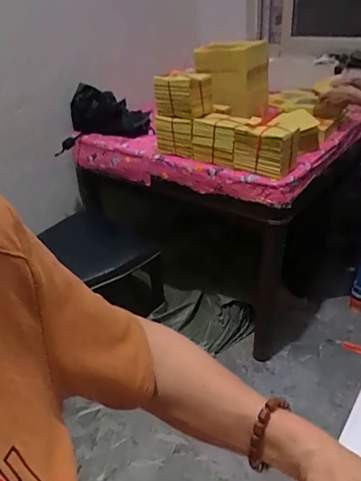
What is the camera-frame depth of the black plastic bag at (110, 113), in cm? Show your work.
Opposite edges: (70, 104), (150, 129)
Physical span parallel to the image plane ≈ 34.8 cm
Span in pixels = √((150 − 70)² + (129 − 104)²) = 84 px
Focal length ≈ 420 px
Depth = focal length × physical span / span in pixels = 420 × 34.8 / 84 = 174.0 cm
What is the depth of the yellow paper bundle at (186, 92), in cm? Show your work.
Opposite edges: (154, 94), (212, 94)
Physical span parallel to the image plane ≈ 19.2 cm
Span in pixels = 212 − 154 = 58 px
Depth = focal length × physical span / span in pixels = 420 × 19.2 / 58 = 139.0 cm
